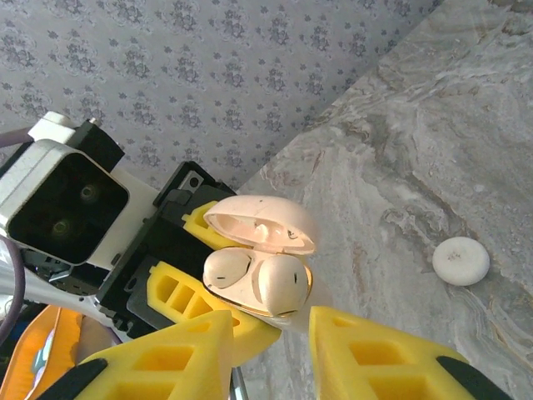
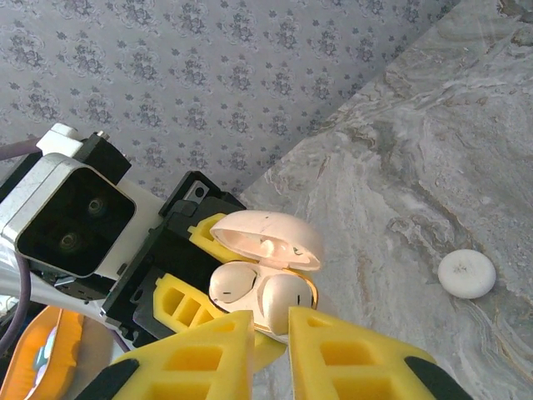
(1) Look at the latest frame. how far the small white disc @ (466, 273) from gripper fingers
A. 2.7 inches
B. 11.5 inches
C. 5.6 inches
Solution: B
